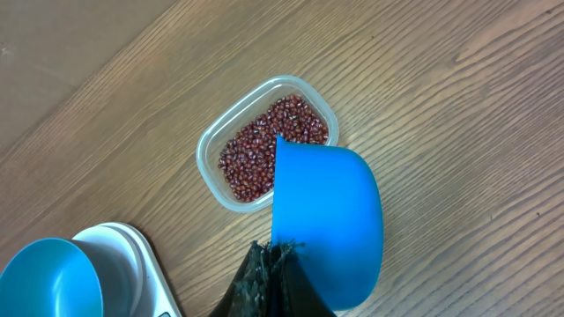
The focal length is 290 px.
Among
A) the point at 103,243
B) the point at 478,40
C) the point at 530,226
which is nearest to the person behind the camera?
the point at 530,226

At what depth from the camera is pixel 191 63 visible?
1.480 ft

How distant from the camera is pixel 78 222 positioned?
45.3 centimetres

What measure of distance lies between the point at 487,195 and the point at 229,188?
0.953 ft

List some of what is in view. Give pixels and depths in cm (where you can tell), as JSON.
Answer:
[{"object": "clear plastic tub", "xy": [209, 151]}, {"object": "wooden desk", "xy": [458, 88], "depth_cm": 34.1}, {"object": "beans", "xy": [263, 154], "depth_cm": 33.9}, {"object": "blue scoop", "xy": [328, 219]}]

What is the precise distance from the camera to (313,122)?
333 mm

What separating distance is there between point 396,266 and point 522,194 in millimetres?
155

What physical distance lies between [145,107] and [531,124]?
1.699ft

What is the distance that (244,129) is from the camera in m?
0.360

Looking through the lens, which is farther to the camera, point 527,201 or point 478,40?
point 478,40

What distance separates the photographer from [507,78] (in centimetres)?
32.9

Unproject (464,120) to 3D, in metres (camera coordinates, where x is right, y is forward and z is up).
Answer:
(0.217, 0.332, 0.043)

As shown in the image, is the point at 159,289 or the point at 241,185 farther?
the point at 159,289

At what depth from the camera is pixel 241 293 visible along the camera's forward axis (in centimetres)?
6.2

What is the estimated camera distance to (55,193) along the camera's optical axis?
477mm

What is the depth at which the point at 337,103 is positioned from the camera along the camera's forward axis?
0.377 m

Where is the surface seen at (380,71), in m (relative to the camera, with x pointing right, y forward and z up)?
(0.130, 0.370, 0.111)

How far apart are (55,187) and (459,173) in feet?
1.984
